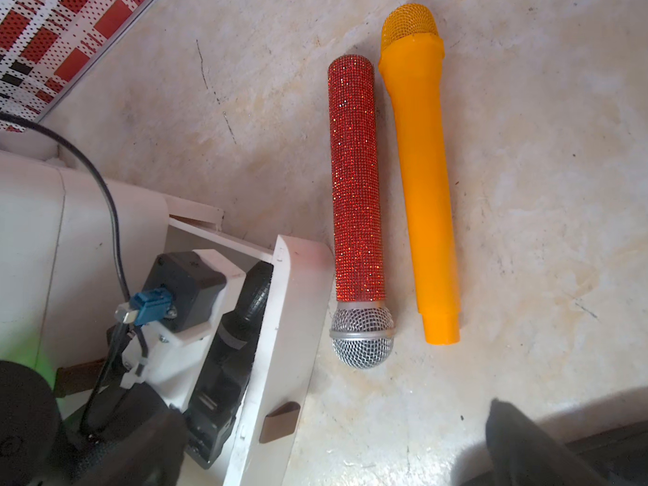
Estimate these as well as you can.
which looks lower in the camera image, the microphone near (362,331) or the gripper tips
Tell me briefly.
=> The gripper tips are lower in the camera image.
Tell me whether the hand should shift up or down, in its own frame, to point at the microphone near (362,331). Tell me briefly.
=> The gripper should go down.
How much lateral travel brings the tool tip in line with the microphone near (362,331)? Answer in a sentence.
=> The lateral shift required before the jaws line up with the microphone near (362,331) is 2.0 centimetres right.
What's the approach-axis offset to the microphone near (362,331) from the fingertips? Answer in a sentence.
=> Along the tool axis, the microphone near (362,331) sits beyond the tool tip by 11.8 centimetres.
